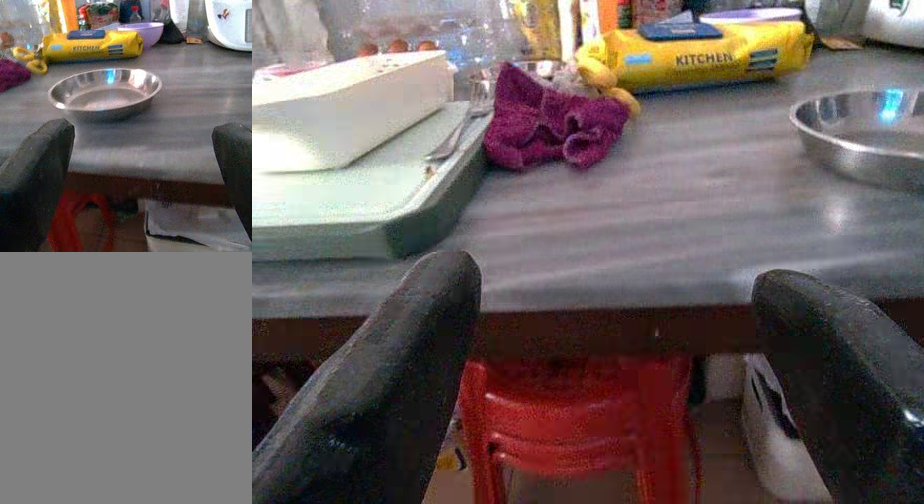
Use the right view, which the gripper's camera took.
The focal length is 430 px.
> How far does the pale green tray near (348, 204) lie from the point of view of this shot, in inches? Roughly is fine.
~10 in
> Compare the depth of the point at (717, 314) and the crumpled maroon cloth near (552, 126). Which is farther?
the crumpled maroon cloth near (552, 126)
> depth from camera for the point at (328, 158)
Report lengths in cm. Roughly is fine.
~30 cm
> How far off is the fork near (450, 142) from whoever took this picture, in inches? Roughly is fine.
~13 in
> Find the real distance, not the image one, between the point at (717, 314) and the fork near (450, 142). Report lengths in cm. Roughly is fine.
~25 cm
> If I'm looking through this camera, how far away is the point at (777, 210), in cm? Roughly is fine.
~26 cm
